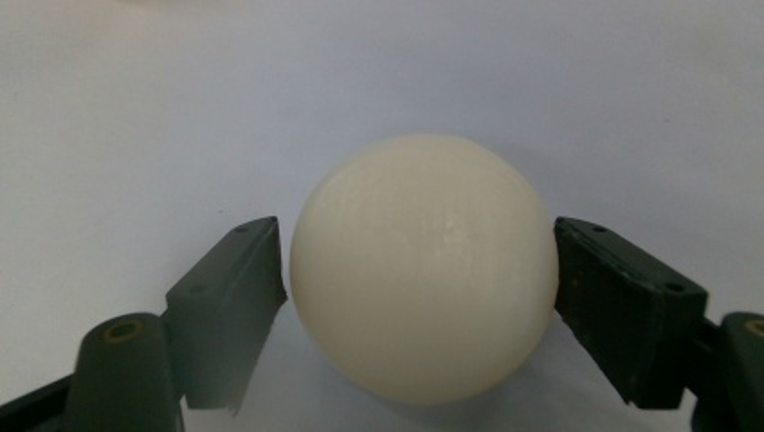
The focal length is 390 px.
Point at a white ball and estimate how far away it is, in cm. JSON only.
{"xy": [422, 265], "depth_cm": 7.5}
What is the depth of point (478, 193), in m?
0.080
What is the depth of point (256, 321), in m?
0.080
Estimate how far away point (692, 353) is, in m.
0.064
